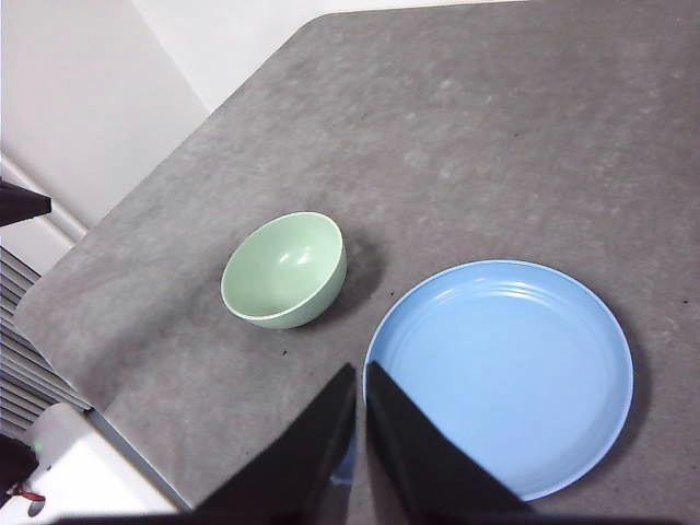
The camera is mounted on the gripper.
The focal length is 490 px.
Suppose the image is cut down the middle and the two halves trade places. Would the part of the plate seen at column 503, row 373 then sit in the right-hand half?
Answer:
no
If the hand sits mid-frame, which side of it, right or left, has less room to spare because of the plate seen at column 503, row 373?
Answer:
right
